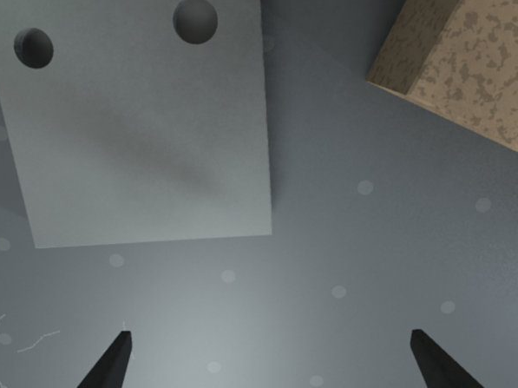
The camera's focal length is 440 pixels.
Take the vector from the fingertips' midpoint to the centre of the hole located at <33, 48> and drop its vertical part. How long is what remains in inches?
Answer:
5
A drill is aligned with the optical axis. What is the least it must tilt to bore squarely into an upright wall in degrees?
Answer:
70
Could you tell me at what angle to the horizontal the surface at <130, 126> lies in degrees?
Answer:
0
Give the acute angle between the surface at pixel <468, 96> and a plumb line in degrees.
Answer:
90
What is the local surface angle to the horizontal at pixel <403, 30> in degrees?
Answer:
90
